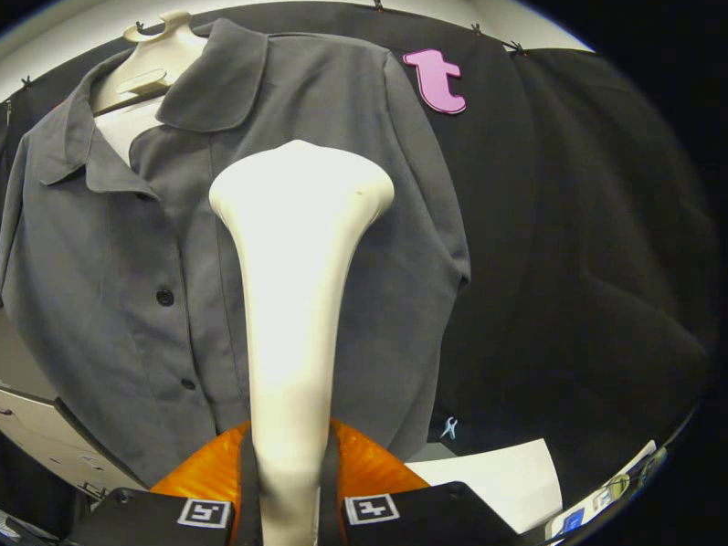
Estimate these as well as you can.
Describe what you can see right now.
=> A cream-coloured tool with a flared head is held in the gripper in front of a grey collared garment on a hanger, with a black curtain and a pink letter behind.
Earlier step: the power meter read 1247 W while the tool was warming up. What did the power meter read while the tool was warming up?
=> The power meter read 1247 W.
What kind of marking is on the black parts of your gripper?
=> Black-and-white square tags
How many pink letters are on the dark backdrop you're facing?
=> There is one pink letter on the backdrop.
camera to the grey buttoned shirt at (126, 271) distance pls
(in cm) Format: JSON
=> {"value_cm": 19.0}
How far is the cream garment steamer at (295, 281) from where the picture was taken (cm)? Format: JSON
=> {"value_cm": 10.6}
